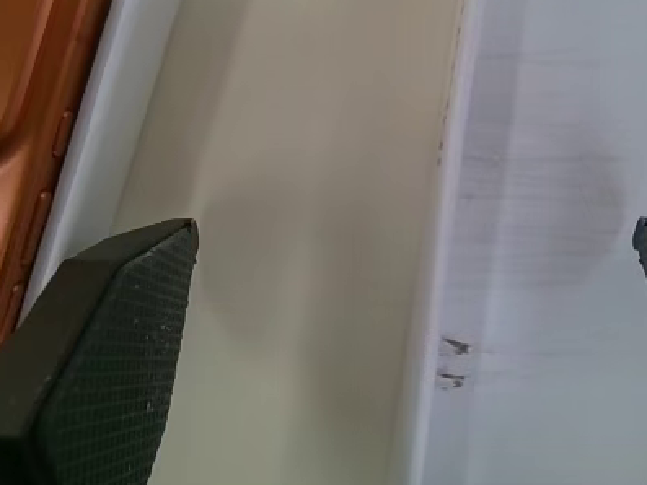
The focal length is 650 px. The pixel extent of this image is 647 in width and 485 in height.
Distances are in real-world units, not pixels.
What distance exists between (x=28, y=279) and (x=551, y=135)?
0.086 metres

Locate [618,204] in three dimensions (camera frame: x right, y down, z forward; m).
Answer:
(0.052, -0.007, 0.111)

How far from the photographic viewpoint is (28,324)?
0.219 feet

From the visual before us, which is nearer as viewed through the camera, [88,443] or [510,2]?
[88,443]

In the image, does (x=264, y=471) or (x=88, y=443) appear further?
(x=264, y=471)

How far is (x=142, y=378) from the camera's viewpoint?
0.256 feet

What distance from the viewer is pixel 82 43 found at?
8.7 centimetres

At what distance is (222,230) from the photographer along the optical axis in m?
0.112

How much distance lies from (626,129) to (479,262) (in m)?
0.035

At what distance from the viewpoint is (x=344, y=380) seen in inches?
4.48

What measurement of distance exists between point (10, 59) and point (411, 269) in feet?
0.227

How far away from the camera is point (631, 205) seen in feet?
0.363

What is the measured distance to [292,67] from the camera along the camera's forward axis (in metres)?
0.110

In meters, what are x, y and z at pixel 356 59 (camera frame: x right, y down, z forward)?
(0.006, -0.032, 0.110)

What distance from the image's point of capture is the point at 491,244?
0.112 m

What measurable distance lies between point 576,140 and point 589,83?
0.41 inches

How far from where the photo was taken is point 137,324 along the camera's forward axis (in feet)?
0.251

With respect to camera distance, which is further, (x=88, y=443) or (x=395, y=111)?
(x=395, y=111)

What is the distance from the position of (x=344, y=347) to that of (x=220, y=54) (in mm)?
55

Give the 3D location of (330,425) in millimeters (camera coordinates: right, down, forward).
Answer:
(1, 32, 114)

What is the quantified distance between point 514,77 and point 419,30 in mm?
19
